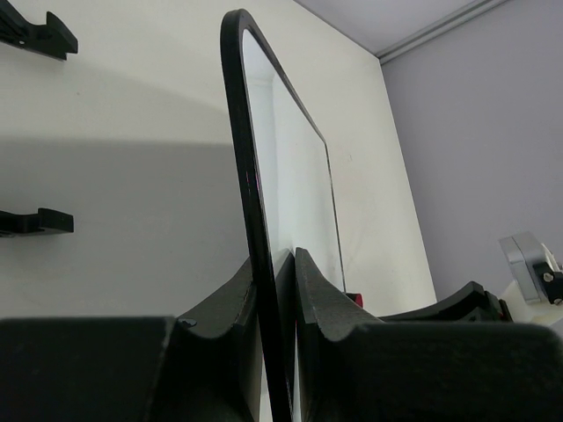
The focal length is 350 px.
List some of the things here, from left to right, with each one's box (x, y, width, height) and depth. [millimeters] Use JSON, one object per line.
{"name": "black plastic bracket", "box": [0, 0, 78, 60], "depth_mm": 262}
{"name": "black plastic bracket", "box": [0, 208, 74, 29], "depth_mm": 223}
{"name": "black plastic bracket", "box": [380, 281, 132, 42], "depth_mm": 288}

